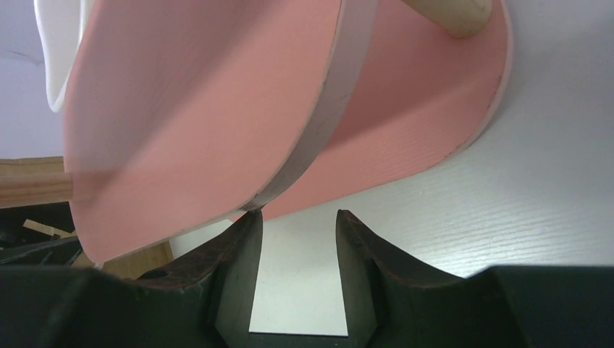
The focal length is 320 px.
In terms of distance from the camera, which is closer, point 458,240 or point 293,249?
point 458,240

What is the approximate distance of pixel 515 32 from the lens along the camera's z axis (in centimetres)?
21.2

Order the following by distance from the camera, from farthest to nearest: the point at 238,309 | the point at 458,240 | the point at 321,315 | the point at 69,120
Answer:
1. the point at 321,315
2. the point at 69,120
3. the point at 458,240
4. the point at 238,309

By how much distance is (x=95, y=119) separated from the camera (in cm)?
25.2

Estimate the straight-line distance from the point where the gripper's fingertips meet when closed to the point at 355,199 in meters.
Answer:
0.174

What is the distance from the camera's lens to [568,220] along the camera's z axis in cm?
20.1

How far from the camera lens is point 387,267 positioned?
0.251 ft

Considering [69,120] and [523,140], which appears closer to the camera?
[523,140]

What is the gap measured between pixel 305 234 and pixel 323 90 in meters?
0.290

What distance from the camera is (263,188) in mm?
115

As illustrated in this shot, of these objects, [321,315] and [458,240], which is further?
[321,315]

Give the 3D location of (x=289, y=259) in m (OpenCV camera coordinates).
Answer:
(-0.018, 0.106, 0.391)

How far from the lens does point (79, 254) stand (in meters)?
0.355

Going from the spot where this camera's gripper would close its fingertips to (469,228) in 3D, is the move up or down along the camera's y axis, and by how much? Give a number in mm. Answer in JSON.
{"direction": "down", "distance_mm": 24}

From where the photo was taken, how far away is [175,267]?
0.075m

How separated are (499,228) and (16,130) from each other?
3.324ft

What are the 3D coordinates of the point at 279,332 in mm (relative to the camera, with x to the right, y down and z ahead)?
(-33, 211, 416)

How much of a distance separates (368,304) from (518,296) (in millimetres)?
47

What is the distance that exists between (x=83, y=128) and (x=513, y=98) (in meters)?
0.345

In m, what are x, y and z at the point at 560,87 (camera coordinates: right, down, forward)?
(0.163, -0.055, 0.198)

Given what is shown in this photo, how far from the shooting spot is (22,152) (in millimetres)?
755

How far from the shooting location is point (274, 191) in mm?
123

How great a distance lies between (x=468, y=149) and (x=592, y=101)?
75mm

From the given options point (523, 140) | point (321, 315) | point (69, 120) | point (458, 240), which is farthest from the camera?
point (321, 315)

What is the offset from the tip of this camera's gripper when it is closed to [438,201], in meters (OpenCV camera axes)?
(0.113, 0.004, 0.108)

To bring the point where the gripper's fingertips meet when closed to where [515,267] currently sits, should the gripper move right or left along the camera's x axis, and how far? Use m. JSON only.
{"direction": "right", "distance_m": 0.025}

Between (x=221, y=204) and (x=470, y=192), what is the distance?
7.68 inches
